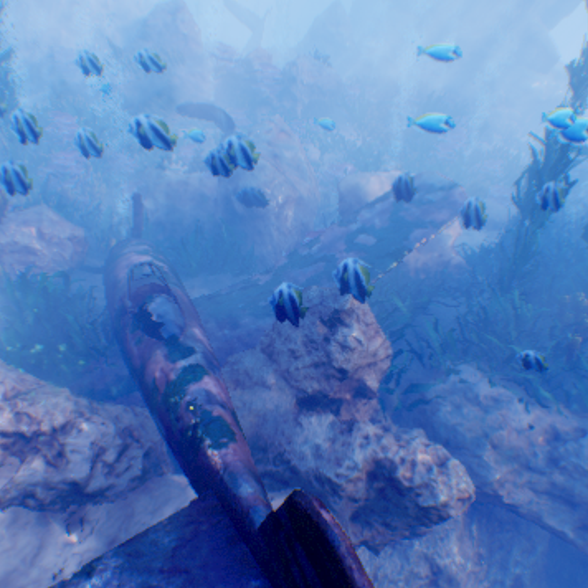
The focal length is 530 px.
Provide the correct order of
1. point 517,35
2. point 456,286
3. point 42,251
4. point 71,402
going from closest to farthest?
point 71,402 → point 42,251 → point 456,286 → point 517,35

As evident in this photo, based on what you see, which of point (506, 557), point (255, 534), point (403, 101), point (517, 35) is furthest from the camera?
point (517, 35)

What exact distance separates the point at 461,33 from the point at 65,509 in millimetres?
30078

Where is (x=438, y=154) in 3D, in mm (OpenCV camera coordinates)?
(5605, -5345, 20674)

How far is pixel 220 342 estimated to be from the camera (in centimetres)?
907

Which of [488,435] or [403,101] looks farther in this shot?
[403,101]

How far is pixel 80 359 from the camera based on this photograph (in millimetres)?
9064

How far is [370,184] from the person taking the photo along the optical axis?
13072 millimetres

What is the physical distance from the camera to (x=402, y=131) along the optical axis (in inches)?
835

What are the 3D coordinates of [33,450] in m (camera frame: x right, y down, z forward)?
(-3.07, 1.86, 6.20)

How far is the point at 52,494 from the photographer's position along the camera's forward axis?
235 inches

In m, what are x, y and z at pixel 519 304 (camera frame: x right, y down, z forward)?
(4.30, 0.22, 10.02)

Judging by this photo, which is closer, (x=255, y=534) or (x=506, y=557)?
(x=255, y=534)

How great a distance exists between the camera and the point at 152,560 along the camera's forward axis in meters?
3.95

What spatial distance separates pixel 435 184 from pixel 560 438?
550 centimetres

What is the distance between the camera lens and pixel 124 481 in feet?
20.5

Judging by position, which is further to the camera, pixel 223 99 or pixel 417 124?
pixel 223 99

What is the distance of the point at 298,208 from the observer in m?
13.7

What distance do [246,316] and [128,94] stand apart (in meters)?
15.1

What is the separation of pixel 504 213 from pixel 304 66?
9.73m

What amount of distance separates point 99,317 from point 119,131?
11.8 meters

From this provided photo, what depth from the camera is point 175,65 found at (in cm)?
2103

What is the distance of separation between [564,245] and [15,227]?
12670mm
